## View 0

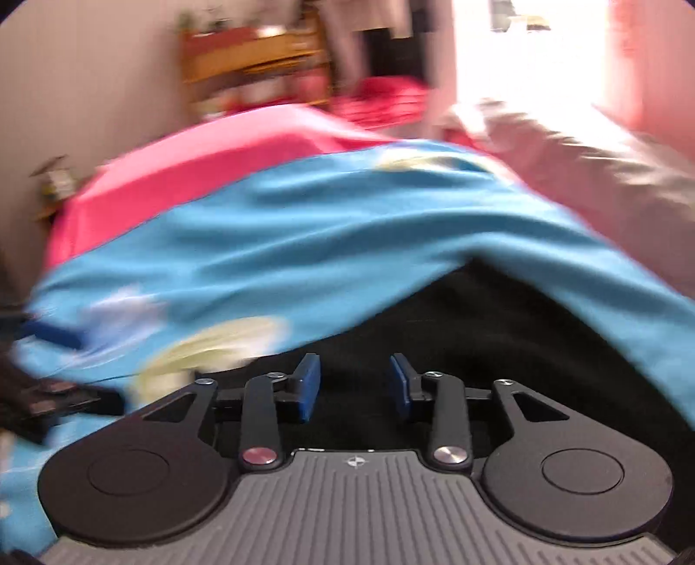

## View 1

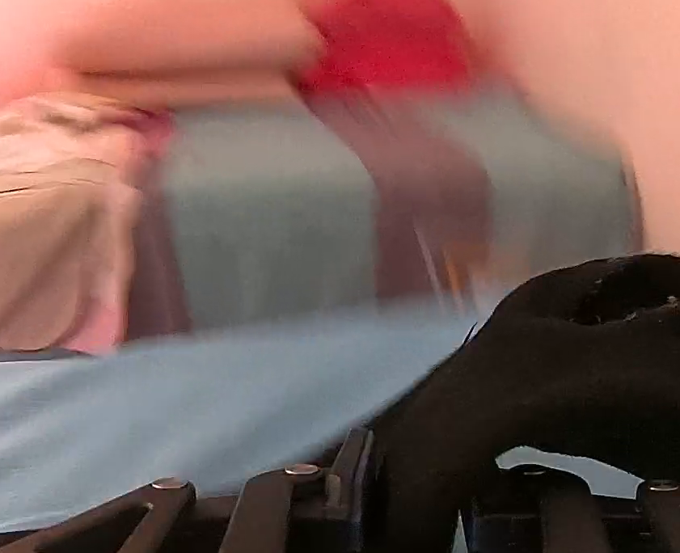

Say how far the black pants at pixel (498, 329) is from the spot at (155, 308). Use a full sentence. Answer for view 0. The direct distance between the black pants at pixel (498, 329) and the spot at (155, 308) works out to 28.9cm.
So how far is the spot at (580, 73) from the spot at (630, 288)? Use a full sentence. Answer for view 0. The straight-line distance between the spot at (580, 73) and the spot at (630, 288) is 145.5cm.
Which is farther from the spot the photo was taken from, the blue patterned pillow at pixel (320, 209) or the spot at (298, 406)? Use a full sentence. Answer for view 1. When the blue patterned pillow at pixel (320, 209) and the spot at (298, 406) are compared by camera distance, the farther is the blue patterned pillow at pixel (320, 209).
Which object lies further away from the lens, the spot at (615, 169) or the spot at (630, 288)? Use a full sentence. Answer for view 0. Of the two, the spot at (615, 169) and the spot at (630, 288), the farther is the spot at (615, 169).
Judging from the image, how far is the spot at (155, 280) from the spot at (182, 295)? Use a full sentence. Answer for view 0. Measured point to point, the spot at (155, 280) and the spot at (182, 295) are 5.8cm apart.
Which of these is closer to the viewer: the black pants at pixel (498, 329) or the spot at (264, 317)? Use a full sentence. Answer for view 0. Depth-wise, of the black pants at pixel (498, 329) and the spot at (264, 317), the nearer is the black pants at pixel (498, 329).
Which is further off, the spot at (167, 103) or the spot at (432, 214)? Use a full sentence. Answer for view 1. Measured from the camera, the farther of the spot at (167, 103) and the spot at (432, 214) is the spot at (167, 103).
